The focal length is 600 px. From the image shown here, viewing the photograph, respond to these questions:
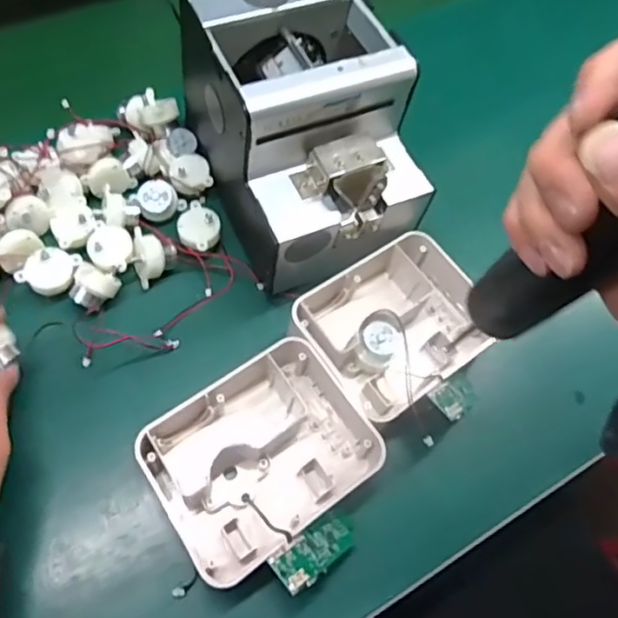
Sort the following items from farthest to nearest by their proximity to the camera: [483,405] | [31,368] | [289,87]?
[483,405] → [31,368] → [289,87]

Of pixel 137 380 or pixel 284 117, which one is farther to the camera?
pixel 137 380

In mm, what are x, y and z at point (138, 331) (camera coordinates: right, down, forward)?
(-125, 15, 438)

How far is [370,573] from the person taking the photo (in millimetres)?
396

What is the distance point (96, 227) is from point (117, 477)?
0.177 meters

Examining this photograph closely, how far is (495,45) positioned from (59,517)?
43.34 inches

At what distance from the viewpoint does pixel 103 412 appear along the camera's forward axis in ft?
1.374

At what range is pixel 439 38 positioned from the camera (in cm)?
117.8

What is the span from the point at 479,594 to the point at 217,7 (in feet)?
1.496

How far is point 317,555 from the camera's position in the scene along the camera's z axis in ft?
1.189

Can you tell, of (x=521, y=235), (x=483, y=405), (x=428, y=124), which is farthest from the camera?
(x=428, y=124)

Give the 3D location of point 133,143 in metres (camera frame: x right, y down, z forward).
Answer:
(-0.143, -0.134, 0.470)

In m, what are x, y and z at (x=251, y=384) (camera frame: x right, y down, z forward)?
(-0.040, 0.050, 0.423)

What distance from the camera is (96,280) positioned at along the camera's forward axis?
418mm

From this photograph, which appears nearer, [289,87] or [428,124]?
[289,87]

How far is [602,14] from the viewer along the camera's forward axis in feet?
3.116

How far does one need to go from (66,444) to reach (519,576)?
33.2 cm

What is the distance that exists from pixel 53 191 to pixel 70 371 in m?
0.140

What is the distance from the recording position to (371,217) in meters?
0.420

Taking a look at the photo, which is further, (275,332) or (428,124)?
(428,124)

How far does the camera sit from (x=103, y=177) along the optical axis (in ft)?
1.500

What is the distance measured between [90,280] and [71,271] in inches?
0.73

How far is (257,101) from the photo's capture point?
0.354 m
